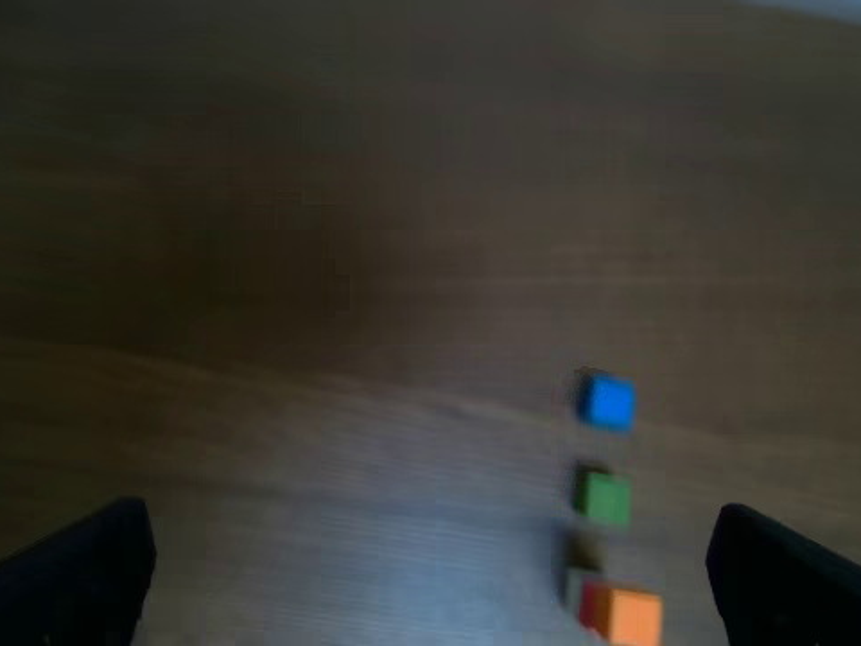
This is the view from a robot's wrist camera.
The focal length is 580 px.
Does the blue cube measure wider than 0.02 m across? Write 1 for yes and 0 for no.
1

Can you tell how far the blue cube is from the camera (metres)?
About 0.384 m.

